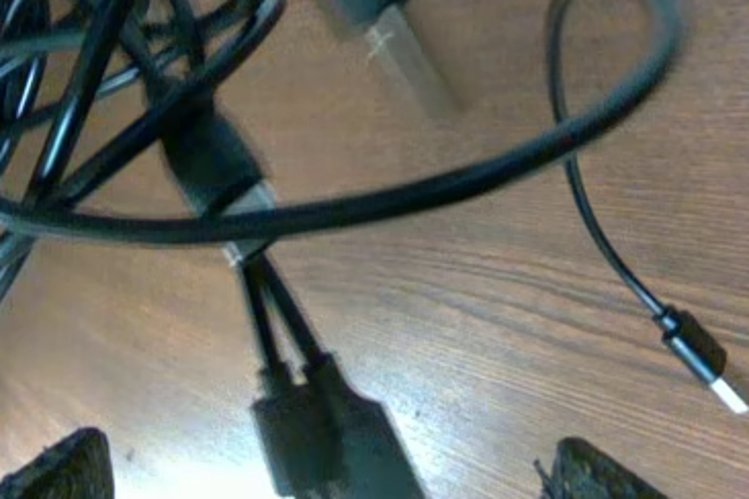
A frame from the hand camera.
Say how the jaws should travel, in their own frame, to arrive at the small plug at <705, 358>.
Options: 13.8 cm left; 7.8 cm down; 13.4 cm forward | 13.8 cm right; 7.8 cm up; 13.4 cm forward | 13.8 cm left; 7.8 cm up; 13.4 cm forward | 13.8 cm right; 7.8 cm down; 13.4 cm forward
13.8 cm right; 7.8 cm down; 13.4 cm forward
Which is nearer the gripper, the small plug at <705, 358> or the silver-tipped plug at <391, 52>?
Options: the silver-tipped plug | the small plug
the small plug
